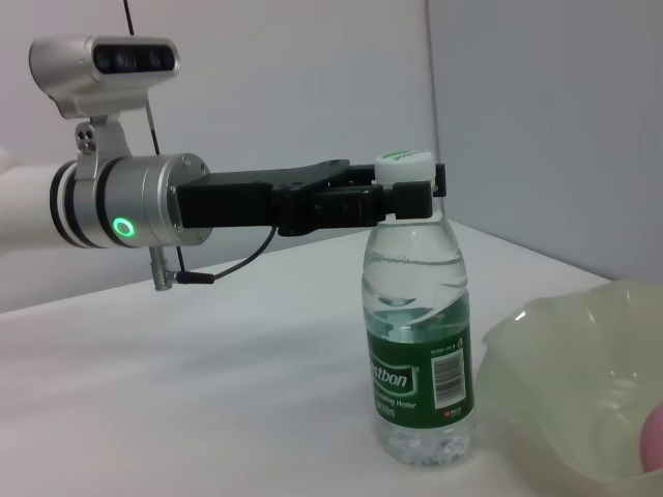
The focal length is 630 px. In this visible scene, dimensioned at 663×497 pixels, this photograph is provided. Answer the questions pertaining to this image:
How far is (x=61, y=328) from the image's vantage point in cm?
63.0

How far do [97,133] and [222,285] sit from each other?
0.338m

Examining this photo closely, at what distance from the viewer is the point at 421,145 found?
2.724ft

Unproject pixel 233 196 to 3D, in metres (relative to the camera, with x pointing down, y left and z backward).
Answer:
(-0.030, 0.058, -0.348)

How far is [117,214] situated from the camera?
37.4 centimetres

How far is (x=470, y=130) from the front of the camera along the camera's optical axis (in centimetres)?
75.2

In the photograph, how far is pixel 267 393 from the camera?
0.465m

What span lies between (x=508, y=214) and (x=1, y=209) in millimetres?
521

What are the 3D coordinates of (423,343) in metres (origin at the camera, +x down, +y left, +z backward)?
(0.050, -0.045, -0.336)

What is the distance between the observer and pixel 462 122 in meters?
0.765

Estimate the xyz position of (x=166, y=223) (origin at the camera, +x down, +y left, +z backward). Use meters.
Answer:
(-0.016, 0.100, -0.364)

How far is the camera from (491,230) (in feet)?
2.508

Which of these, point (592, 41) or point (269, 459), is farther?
point (592, 41)

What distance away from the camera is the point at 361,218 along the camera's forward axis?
0.326 meters

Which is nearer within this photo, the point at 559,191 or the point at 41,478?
the point at 41,478

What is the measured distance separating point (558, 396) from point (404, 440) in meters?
0.108

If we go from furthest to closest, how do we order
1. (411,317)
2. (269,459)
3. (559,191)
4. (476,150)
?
(476,150) → (559,191) → (269,459) → (411,317)

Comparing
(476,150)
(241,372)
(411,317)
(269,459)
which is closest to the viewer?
(411,317)

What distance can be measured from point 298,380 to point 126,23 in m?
0.460

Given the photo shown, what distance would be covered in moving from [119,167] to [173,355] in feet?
0.706

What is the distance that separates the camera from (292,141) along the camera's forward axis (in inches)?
30.87

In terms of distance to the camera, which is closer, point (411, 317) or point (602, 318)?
point (411, 317)

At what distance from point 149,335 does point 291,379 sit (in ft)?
0.586
